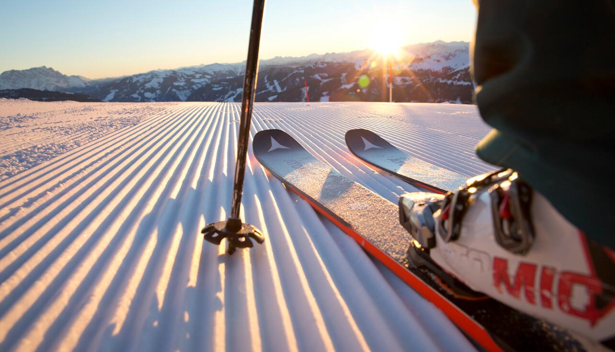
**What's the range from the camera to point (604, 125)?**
Close to 260 millimetres.

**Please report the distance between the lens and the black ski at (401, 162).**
Somewhere near 740 millimetres.

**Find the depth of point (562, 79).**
About 264 millimetres.

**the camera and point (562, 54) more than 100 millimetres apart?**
yes

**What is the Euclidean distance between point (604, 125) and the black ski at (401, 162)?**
Roughly 481 millimetres.

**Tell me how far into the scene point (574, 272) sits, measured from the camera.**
Depth: 264 millimetres.

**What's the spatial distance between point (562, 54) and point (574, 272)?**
They're about 169 millimetres apart.

